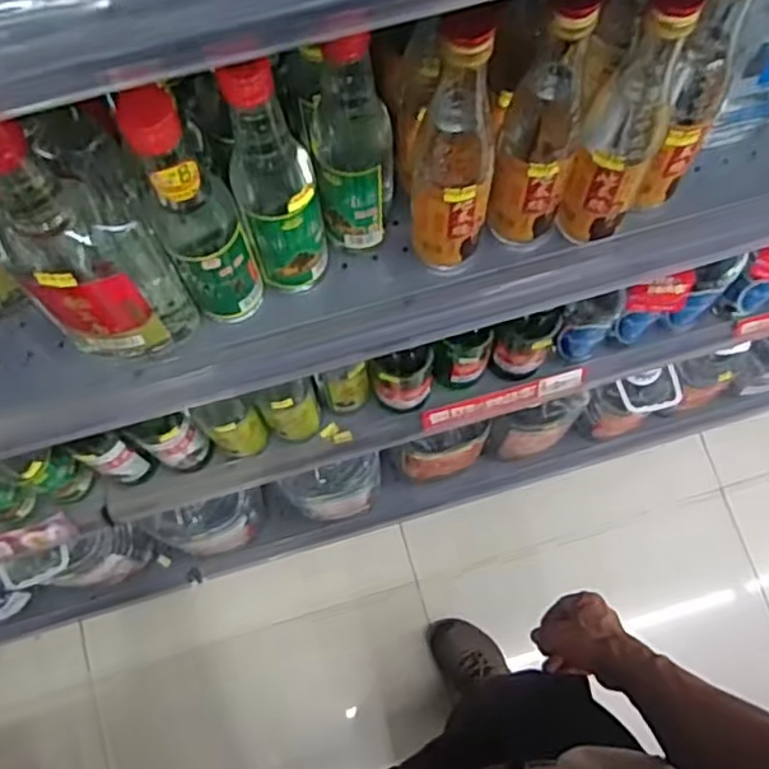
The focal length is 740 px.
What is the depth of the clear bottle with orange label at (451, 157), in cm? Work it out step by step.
Endpoints: (460, 14), (445, 272)
Actual size: about 16.9 cm
Size in pixels = sqrt((460 - 445)^2 + (272 - 14)^2) = 258 px
Depth = focal length * actual size / size in pixels = 740 * 16.9 / 258 = 48.5 cm
